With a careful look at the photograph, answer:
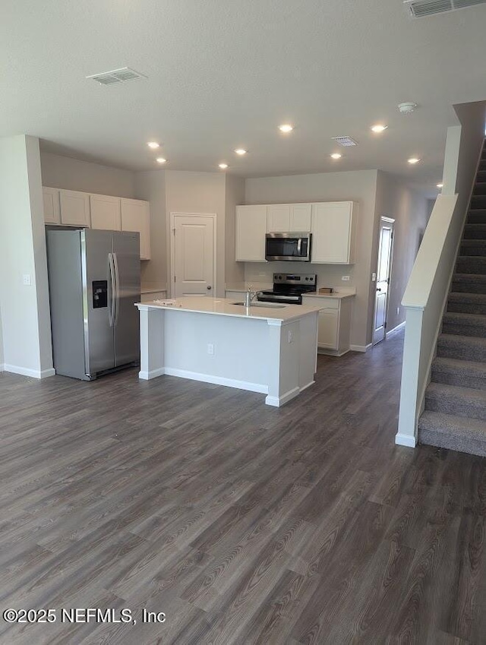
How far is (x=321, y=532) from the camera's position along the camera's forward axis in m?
2.44

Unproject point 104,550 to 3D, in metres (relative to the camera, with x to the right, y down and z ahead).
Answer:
(-0.72, 1.18, 2.26)

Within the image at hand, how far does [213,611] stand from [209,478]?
114 centimetres

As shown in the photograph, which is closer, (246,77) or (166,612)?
(166,612)

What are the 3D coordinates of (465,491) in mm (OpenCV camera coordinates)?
(1465, 1117, 2873)

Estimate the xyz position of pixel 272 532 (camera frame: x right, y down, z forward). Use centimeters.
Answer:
(17, 117, 242)

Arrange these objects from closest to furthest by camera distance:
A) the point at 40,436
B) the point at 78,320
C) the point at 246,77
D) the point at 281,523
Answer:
the point at 281,523, the point at 246,77, the point at 40,436, the point at 78,320

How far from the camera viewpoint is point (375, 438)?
145 inches

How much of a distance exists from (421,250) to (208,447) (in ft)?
8.10

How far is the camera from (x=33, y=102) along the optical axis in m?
3.65

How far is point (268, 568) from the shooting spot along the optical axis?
7.05 feet

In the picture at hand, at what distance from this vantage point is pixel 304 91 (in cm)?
333

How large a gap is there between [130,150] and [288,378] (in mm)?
3410

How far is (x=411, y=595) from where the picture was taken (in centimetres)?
199

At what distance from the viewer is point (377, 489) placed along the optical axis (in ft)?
9.47

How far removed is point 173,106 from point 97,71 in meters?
0.84

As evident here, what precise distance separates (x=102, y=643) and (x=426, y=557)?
160 cm

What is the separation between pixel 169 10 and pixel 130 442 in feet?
9.59

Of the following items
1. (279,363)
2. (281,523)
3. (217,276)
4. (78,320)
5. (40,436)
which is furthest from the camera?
(217,276)

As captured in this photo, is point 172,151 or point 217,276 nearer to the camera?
point 172,151

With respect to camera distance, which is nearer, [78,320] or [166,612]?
[166,612]

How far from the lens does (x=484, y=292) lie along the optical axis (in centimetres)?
473

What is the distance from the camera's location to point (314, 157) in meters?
5.71
